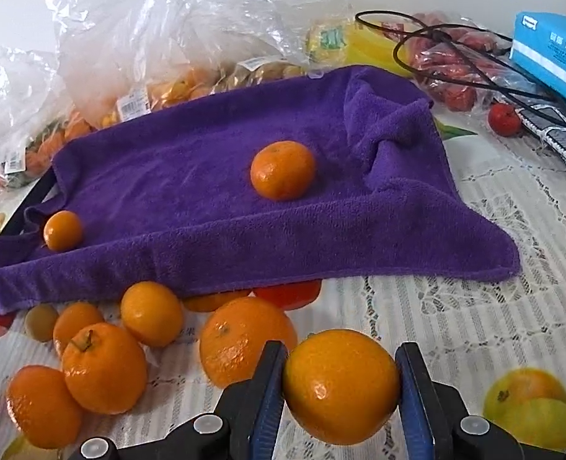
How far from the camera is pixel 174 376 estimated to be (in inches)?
6.85

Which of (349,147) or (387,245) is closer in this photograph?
(387,245)

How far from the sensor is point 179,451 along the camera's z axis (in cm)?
6.4

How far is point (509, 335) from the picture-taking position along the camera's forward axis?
14.3cm

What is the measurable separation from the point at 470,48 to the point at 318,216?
0.271 m

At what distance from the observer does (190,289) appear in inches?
8.06

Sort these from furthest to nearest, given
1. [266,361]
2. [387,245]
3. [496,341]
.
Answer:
1. [387,245]
2. [496,341]
3. [266,361]

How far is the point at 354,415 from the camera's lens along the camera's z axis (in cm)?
8.8

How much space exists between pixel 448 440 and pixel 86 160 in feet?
1.384

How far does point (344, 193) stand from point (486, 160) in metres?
0.104

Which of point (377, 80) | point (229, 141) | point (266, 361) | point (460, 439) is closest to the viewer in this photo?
point (460, 439)

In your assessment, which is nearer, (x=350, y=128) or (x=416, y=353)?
(x=416, y=353)

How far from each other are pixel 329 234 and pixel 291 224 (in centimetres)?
1.9

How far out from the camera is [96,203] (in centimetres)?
32.1

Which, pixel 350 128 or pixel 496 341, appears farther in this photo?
pixel 350 128

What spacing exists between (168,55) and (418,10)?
12.78 inches

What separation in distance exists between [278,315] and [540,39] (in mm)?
318

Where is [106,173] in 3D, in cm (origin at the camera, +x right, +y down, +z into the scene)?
(-18.3, -6.0, 36.3)

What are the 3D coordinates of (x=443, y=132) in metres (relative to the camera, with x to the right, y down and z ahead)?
(0.121, -0.077, 0.269)

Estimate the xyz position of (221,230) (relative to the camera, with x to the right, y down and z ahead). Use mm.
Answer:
(-31, 0, 191)

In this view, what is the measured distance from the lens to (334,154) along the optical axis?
0.904 ft

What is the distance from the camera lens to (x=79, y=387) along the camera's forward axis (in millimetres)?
145

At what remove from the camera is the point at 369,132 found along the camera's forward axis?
22.3 cm
